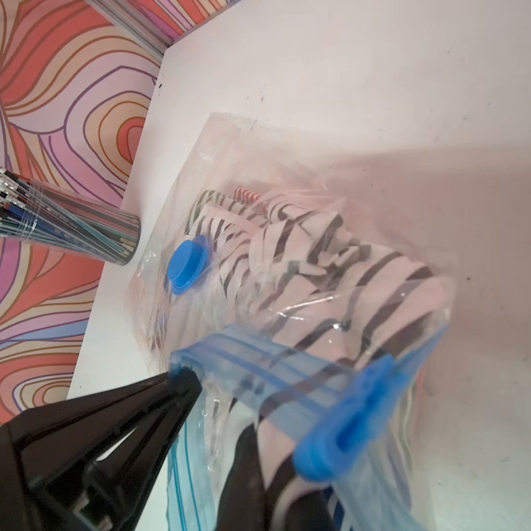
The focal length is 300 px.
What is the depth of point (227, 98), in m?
0.41
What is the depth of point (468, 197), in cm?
18.8
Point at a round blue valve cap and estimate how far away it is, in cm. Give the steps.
Position in the image: (188, 263)
Edge pixels: (171, 287), (203, 239)
Size in the image = √((203 − 171)² + (287 − 239)²) = 58 px
Actual size ≈ 4.9 cm
Depth = focal length × actual size ÷ size in the image = 300 × 4.9 ÷ 58 = 25.3 cm
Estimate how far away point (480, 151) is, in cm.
19.0
